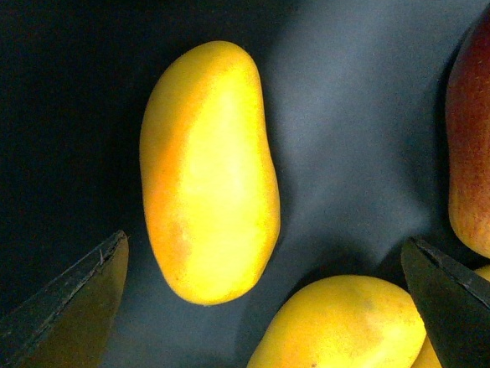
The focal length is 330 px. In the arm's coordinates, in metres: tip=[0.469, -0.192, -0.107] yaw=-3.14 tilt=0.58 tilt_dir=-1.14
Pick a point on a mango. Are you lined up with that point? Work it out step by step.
Mango: pixel (209, 171)
Spot straight below the gripper: (291, 214)
Offset right in the picture ≈ -0.028 m
Offset up in the picture ≈ 0.022 m
Picture right, in the arm's axes = (cos(yaw), sin(yaw)) = (cos(-3.14), sin(-3.14)) = (-1.000, -0.002)
Picture up, in the arm's axes = (-sin(yaw), cos(yaw)) = (0.002, -1.000)
Move = offset right × picture right + offset up × picture up = -0.028 × (-1.000, -0.002) + 0.022 × (0.002, -1.000) = (0.028, -0.022) m
Goal = tip + move = (0.469, -0.192) + (0.028, -0.022) = (0.497, -0.214) m
Length of the move = √(0.028² + (-0.022)²) = 0.036 m
Lined up (within 0.02 m)? 0.036 ≥ 0.02, so no
